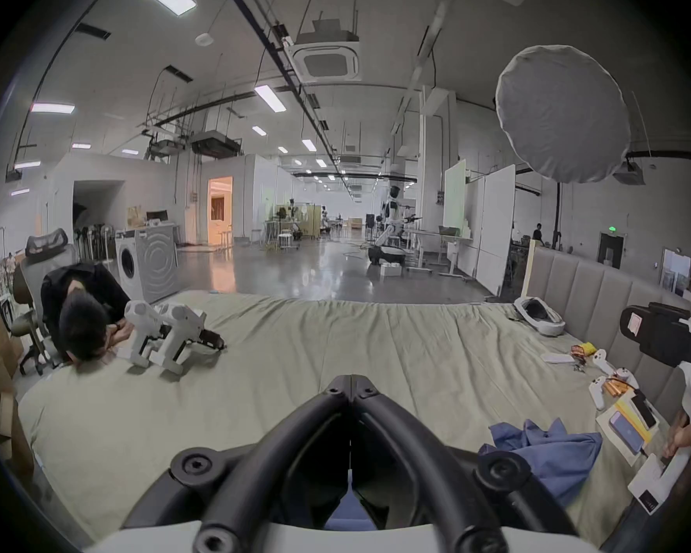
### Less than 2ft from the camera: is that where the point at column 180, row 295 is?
no

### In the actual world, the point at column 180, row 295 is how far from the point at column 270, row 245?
16.2ft

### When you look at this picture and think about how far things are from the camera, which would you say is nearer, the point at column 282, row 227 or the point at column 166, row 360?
the point at column 166, row 360

